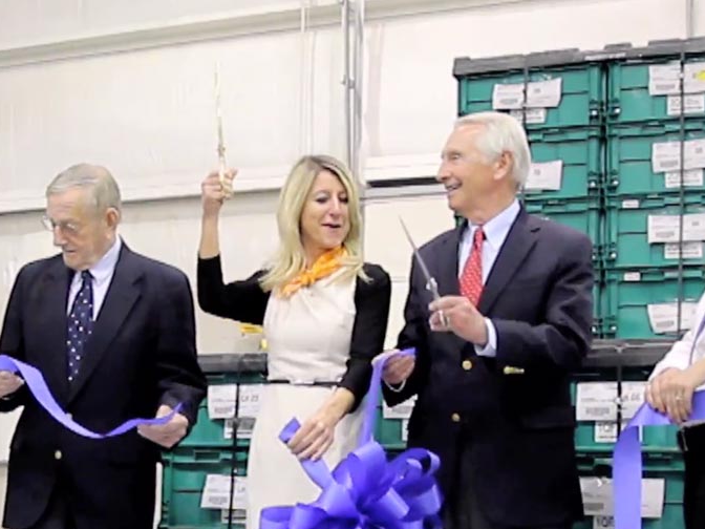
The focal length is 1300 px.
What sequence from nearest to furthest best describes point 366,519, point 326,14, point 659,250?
1. point 366,519
2. point 659,250
3. point 326,14

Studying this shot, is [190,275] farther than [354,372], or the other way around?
[190,275]

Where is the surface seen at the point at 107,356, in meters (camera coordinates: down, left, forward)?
(0.23, 0.60, 3.19)

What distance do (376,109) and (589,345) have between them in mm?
3192

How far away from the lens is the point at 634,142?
3896mm

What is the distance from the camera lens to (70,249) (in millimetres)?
3254

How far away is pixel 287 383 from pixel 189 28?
140 inches

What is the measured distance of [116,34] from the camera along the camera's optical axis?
649 cm

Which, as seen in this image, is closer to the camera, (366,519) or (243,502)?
(366,519)

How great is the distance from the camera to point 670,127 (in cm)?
385

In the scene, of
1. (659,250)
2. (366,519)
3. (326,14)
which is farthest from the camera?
(326,14)

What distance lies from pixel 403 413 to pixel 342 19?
2.62 m

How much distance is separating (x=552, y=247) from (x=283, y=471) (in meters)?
0.84

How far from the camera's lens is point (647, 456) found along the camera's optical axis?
139 inches

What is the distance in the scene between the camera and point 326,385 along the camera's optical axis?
3.12m

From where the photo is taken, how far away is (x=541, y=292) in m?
2.93

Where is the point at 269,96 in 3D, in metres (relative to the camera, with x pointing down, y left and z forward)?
(-0.80, 0.40, 6.18)

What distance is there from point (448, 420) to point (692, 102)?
4.81 ft

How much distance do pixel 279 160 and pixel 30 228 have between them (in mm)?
1487

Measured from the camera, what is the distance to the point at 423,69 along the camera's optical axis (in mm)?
5864

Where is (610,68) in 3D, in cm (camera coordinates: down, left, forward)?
(-59, -78, 394)

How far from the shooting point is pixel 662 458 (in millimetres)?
3497

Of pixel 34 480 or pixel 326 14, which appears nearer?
pixel 34 480
